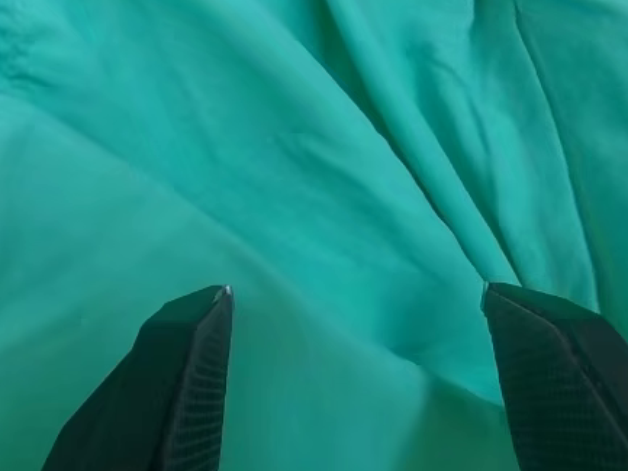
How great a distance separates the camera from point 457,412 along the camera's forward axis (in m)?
0.100

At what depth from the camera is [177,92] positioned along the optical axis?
124mm

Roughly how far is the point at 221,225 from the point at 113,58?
0.045 metres

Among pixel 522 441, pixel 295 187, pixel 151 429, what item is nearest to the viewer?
pixel 151 429

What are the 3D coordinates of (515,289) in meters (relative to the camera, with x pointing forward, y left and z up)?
(0.094, -0.033, -0.009)

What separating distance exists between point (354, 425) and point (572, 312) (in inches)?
1.61

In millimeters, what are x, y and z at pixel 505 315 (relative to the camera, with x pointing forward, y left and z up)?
(92, -31, -13)

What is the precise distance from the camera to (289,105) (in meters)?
0.122

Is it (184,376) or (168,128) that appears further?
(168,128)

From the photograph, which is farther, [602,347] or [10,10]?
[10,10]

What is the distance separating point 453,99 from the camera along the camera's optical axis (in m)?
0.136

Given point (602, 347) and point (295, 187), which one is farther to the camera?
point (295, 187)

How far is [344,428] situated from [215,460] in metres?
0.024

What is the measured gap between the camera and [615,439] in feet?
0.205

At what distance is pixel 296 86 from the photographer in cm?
12.2

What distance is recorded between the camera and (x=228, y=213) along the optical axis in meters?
0.118

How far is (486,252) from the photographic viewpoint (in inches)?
4.77

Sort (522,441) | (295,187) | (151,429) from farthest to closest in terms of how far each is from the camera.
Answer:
1. (295,187)
2. (522,441)
3. (151,429)

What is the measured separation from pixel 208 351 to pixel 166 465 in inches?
0.85

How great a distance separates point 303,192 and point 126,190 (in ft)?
0.118

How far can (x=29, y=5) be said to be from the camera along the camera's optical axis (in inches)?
4.84

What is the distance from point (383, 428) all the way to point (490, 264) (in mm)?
43

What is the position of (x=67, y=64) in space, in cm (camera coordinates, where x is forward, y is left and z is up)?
(12.2, 5.2, 3.6)
